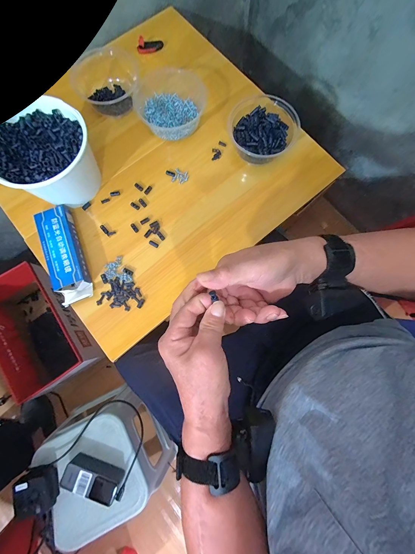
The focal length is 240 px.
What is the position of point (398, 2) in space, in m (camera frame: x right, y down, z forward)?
(0.372, -0.535, 0.465)

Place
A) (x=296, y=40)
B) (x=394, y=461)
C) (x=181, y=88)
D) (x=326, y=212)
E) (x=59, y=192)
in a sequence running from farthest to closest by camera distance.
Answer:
(x=326, y=212) → (x=296, y=40) → (x=181, y=88) → (x=59, y=192) → (x=394, y=461)

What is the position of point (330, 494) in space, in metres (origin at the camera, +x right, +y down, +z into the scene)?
(0.099, 0.175, 0.192)

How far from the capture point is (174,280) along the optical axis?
0.453 metres

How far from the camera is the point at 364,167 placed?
78.0cm

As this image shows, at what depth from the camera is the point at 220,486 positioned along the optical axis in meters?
0.225

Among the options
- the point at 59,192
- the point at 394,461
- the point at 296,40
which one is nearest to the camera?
the point at 394,461

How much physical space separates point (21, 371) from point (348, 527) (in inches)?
36.26

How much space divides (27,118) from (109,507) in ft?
2.729

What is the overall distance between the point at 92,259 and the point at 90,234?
52 millimetres

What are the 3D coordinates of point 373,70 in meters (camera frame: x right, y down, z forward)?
(0.409, -0.508, 0.586)

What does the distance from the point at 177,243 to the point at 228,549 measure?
405mm

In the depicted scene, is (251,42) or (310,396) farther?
(251,42)

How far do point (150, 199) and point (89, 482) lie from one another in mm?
663

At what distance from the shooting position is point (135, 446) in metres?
0.625

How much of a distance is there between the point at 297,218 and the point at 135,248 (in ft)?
2.602

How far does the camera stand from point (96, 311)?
43.8 cm

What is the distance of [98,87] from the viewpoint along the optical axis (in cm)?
51.1

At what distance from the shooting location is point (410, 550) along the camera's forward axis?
0.473 ft

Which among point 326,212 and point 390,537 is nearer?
point 390,537

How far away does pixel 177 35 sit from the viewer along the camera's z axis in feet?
1.801

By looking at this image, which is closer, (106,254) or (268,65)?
(106,254)

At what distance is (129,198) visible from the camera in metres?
0.477
